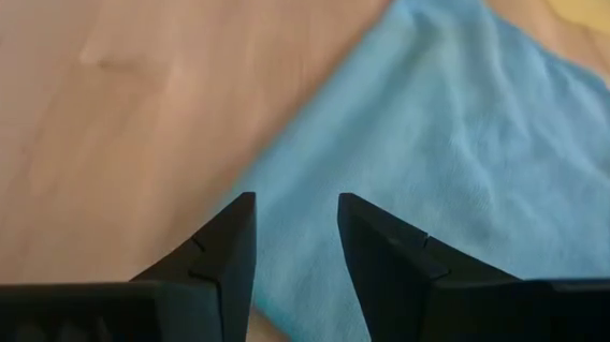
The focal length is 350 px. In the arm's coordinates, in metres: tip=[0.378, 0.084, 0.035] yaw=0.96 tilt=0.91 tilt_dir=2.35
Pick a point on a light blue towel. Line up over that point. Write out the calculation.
Light blue towel: pixel (458, 127)
Going straight down, the gripper lands at: (272, 244)
Offset right in the image ≈ 0.116 m
Offset up in the image ≈ 0.079 m
Image right, in the arm's axes = (cos(yaw), sin(yaw)) = (cos(0.96), sin(0.96)) = (0.574, 0.819)
Image up, in the arm's axes = (-sin(yaw), cos(yaw)) = (-0.819, 0.574)
Move = offset right × image right + offset up × image up = 0.116 × (0.574, 0.819) + 0.079 × (-0.819, 0.574) = (0.002, 0.140) m
Target = tip + move = (0.378, 0.084) + (0.002, 0.140) = (0.380, 0.224) m
Length of the move = √(0.002² + 0.140²) = 0.140 m
Lined up before moving (within 0.02 m)? 0.140 ≥ 0.02, so no
